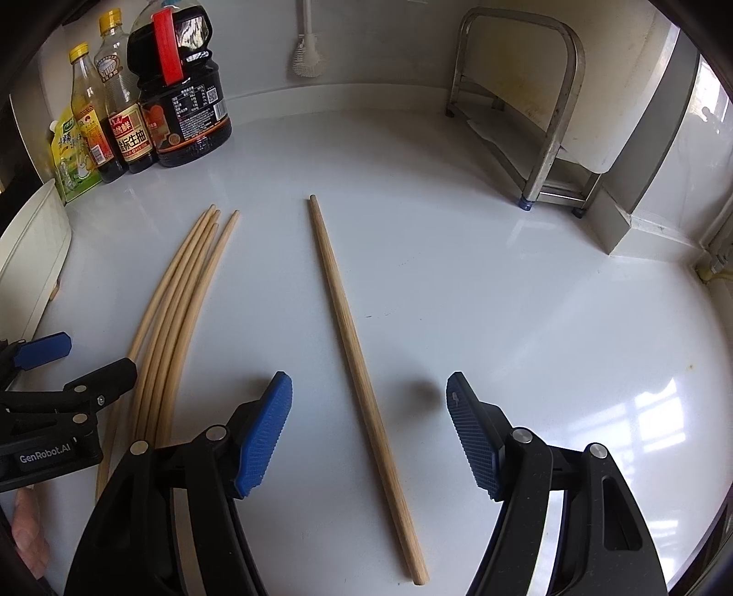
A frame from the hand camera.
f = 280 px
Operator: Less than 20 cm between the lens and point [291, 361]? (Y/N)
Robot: Y
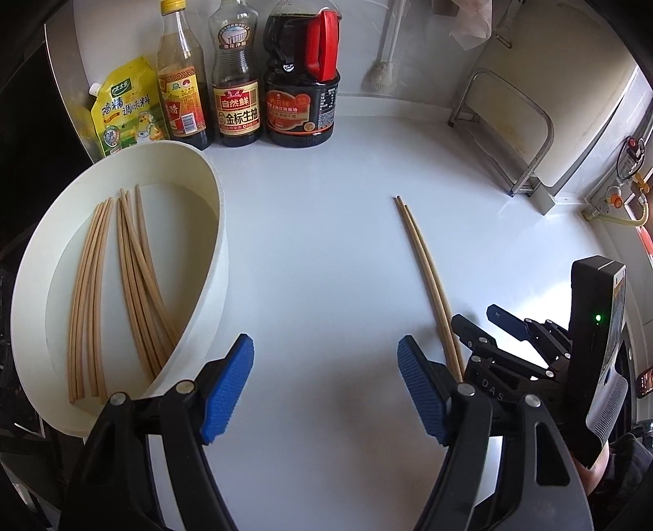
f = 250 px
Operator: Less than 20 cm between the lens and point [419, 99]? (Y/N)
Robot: N
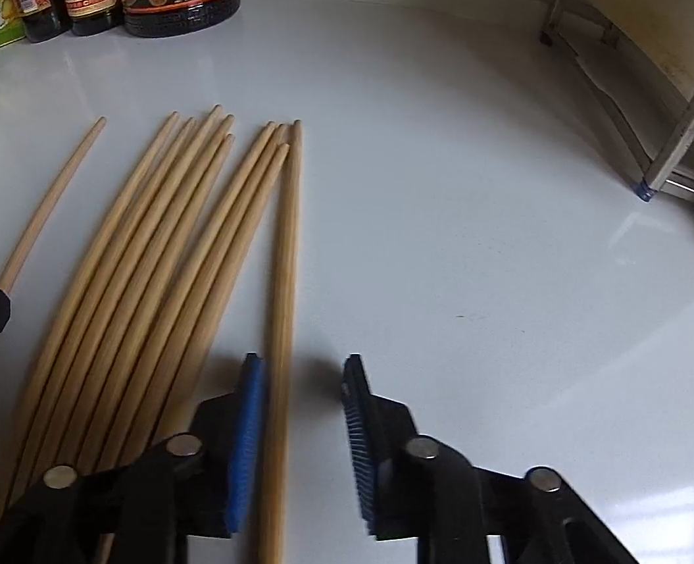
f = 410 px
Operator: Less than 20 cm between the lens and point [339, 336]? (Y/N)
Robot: Y
